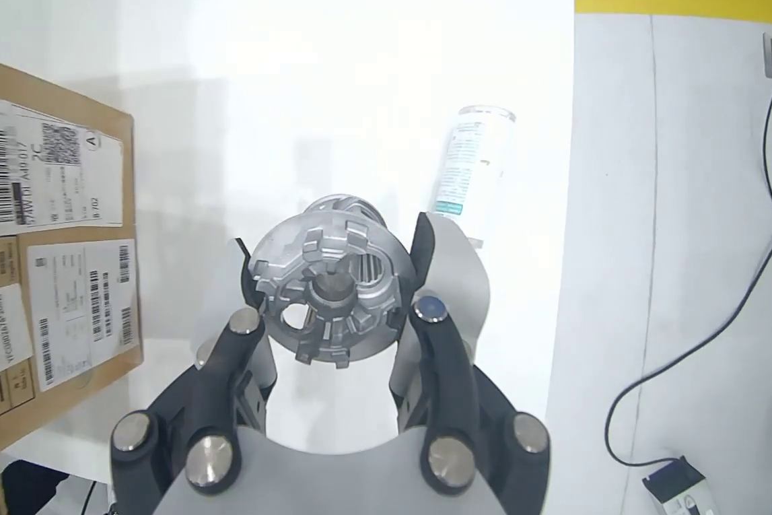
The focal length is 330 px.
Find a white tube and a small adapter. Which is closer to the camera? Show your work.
White tube: pixel (477, 166), depth ≈ 21.3 cm
Small adapter: pixel (685, 503), depth ≈ 70.5 cm
Comparison: 21.3 < 70.5
Closer: white tube
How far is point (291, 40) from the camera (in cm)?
25.9
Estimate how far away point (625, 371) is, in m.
0.782
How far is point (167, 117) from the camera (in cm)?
27.7
